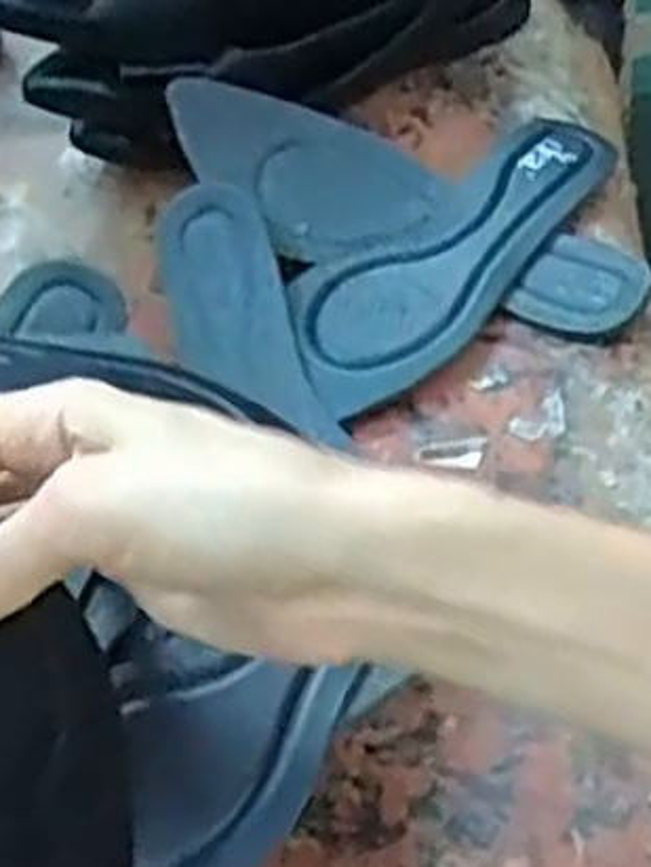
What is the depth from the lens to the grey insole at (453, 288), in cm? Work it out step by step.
Edges: (305, 366), (616, 157)
Real span across the view ≈ 17.2 cm
Apparent span = √((616 - 305)² + (366 - 157)²) = 375 px
Focal length ≈ 1350 px
Distance = focal length × real span / apparent span = 1350 × 17.2 / 375 = 61.9 cm
